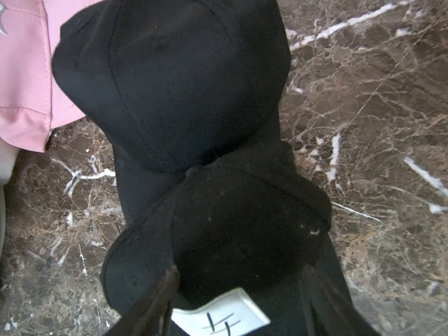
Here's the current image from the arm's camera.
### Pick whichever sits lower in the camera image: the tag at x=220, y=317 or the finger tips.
The tag at x=220, y=317

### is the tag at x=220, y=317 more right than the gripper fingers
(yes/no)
No

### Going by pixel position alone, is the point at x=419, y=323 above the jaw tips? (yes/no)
No

